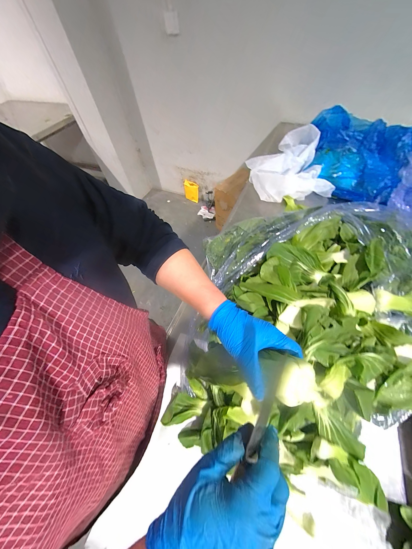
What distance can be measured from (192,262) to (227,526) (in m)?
0.294

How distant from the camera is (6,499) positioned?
12.4 centimetres

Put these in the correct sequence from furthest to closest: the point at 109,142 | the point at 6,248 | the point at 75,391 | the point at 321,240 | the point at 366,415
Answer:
the point at 109,142, the point at 321,240, the point at 366,415, the point at 75,391, the point at 6,248

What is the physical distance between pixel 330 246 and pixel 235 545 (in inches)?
20.32

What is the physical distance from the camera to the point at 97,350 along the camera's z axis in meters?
0.192

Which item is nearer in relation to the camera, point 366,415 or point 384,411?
point 366,415

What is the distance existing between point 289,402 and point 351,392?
0.704ft

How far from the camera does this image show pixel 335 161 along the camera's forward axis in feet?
2.693

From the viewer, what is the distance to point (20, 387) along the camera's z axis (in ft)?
0.411

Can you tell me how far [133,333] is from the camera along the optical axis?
243 mm

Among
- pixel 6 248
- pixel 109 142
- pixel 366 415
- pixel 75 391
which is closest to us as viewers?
pixel 6 248

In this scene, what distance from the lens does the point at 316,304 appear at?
1.317 feet

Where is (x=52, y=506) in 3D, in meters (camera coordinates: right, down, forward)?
(-0.117, 0.177, 0.147)

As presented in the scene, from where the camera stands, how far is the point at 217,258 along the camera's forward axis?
598 mm

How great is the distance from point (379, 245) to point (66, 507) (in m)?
0.609

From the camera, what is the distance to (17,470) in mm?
124

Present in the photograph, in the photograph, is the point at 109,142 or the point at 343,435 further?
the point at 109,142

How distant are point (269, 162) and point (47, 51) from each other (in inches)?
67.82

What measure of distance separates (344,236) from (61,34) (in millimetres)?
2049

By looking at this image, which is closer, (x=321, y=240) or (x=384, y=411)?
(x=384, y=411)

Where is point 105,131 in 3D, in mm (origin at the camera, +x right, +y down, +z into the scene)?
(-854, -1212, 1630)

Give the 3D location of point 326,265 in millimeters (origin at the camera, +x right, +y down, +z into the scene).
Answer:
(287, -21, 457)

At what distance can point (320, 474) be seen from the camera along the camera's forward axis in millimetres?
389
